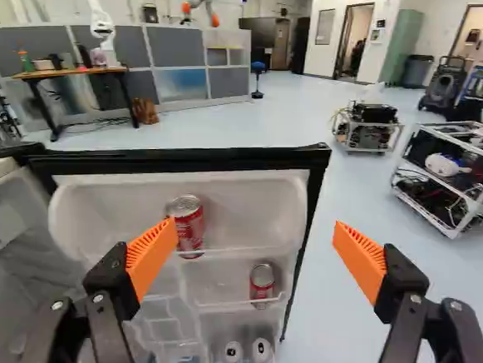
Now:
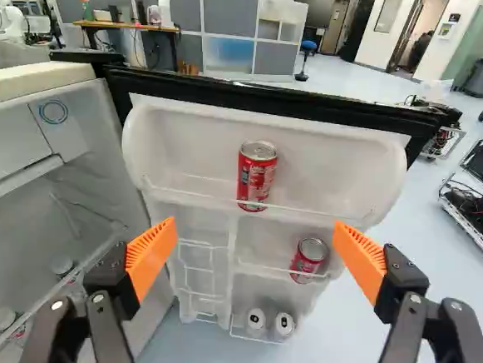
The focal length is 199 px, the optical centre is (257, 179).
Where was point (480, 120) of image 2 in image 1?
[419, 108]
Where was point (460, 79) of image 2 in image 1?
[396, 76]
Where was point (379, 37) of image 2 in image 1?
[321, 49]
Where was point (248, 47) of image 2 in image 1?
[201, 75]
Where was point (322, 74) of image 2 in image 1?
[276, 89]
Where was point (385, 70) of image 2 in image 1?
[332, 77]
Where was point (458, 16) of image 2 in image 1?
[384, 21]
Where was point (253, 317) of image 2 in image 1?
[230, 351]
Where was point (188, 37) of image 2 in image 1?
[138, 73]
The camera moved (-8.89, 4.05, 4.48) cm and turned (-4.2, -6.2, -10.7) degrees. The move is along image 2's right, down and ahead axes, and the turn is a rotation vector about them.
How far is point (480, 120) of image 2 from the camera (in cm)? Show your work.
Same point in image 1: (419, 108)
Lens distortion: too large to triangulate
Depth: about 336.8 cm
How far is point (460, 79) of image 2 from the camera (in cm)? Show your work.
Same point in image 1: (396, 76)
Lens distortion: too large to triangulate
Depth: about 531.7 cm
